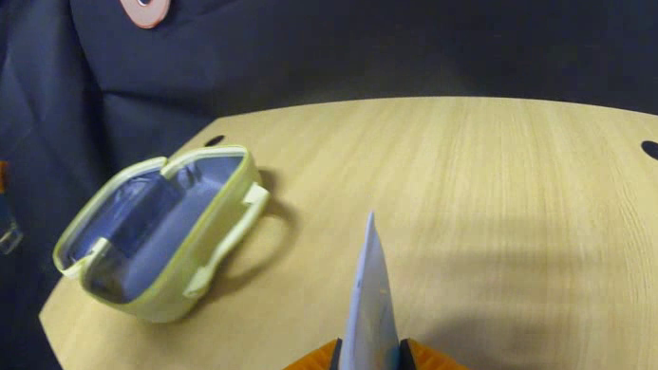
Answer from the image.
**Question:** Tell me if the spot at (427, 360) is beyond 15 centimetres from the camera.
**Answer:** no

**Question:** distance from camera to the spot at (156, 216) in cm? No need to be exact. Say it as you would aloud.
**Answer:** forty-six centimetres

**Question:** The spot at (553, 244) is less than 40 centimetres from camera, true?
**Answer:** yes

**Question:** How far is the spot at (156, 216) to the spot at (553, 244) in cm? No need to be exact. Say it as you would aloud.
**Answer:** fifty-six centimetres

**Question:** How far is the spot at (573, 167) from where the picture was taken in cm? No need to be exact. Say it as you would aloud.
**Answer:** thirty centimetres

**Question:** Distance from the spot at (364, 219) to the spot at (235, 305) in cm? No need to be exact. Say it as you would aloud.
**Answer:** nineteen centimetres

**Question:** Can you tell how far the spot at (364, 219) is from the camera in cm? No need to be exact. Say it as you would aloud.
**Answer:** thirty-five centimetres

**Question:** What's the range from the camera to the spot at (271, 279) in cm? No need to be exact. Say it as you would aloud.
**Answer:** thirty-three centimetres

